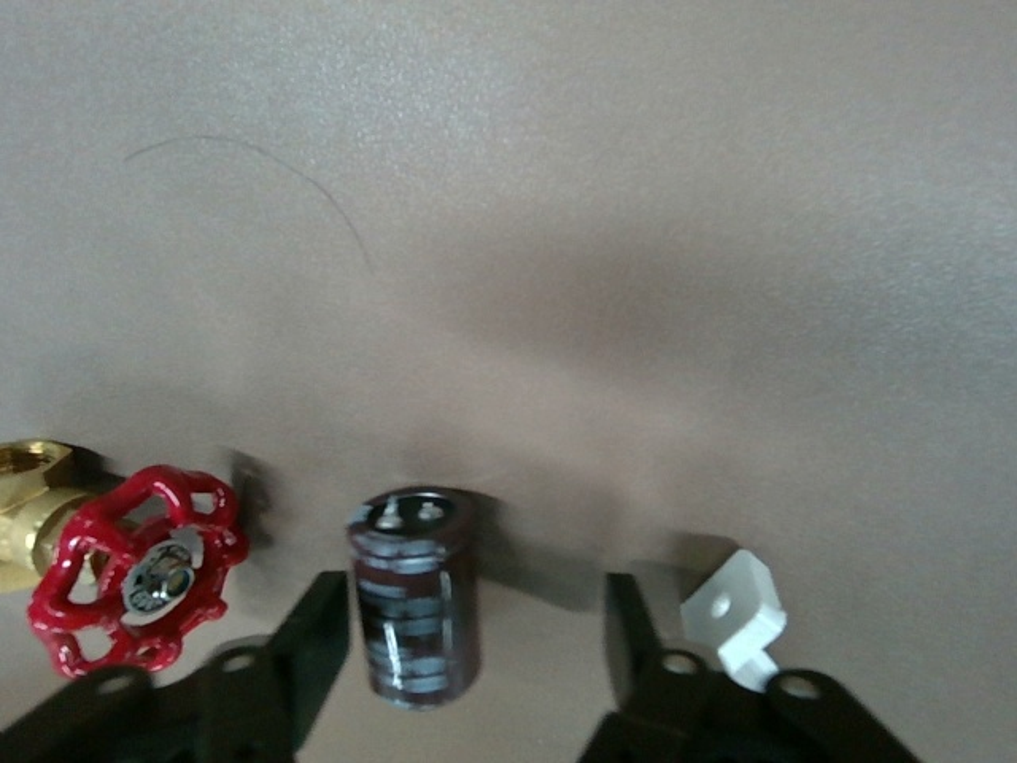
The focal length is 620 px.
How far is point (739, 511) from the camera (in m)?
0.151
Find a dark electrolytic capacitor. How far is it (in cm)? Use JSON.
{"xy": [410, 536], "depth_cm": 13.4}
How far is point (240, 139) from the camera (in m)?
0.141
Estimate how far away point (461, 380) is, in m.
0.151
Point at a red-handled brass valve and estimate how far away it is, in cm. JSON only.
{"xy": [153, 573], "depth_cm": 14.3}
